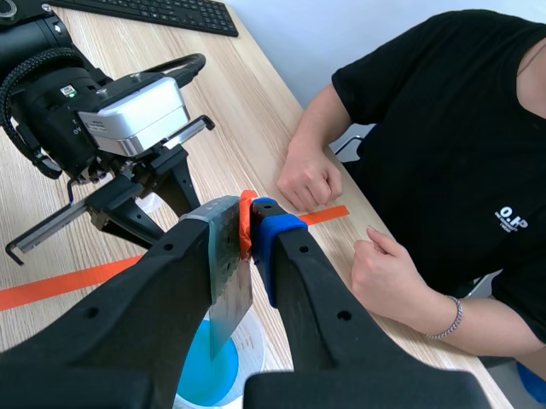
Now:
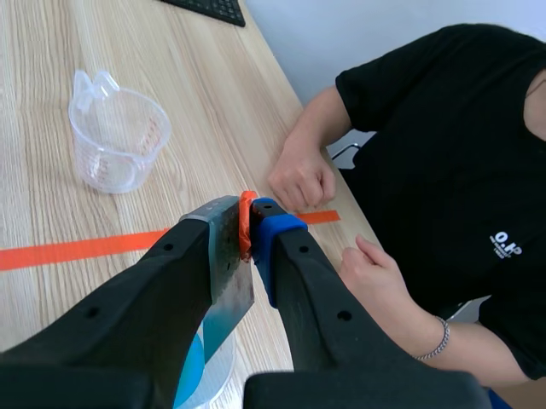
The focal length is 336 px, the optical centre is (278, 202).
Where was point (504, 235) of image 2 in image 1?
[509, 210]
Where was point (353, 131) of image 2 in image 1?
[354, 126]
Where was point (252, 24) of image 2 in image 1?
[245, 32]
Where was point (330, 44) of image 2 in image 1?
[322, 41]
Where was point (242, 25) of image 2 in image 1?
[235, 35]
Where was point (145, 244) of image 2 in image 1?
hidden
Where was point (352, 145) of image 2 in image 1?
[355, 137]
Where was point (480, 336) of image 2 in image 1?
[494, 309]
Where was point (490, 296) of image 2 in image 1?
[501, 270]
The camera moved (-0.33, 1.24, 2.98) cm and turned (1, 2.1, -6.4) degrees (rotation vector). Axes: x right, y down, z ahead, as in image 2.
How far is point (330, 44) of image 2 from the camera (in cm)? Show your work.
Match in image 1: (322, 41)
Lens distortion: small
Without the rotation = (322, 41) rotated by (-1, -2.1, 6.4) degrees = (326, 54)
Parallax in y = 54 - 44 = 10 px
Pixels from centre = 54 - 202 = -148 px
Depth = (focal length × move down - pixels from centre × move ahead) / parallax = (336 × 1.24 - (-148) × 2.98) / 10 = (416.64 - (-441.04)) / 10 = 857.68 / 10 = 85.8 cm
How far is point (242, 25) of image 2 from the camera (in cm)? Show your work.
Match in image 1: (235, 35)
Lens distortion: small
Without the rotation = (235, 35) rotated by (-1, -2.1, 6.4) degrees = (241, 37)
Parallax in y = 37 - 25 = 12 px
Pixels from centre = 37 - 202 = -165 px
Depth = (focal length × move down - pixels from centre × move ahead) / parallax = (336 × 1.24 - (-165) × 2.98) / 12 = (416.64 - (-491.7)) / 12 = 908.34 / 12 = 75.7 cm
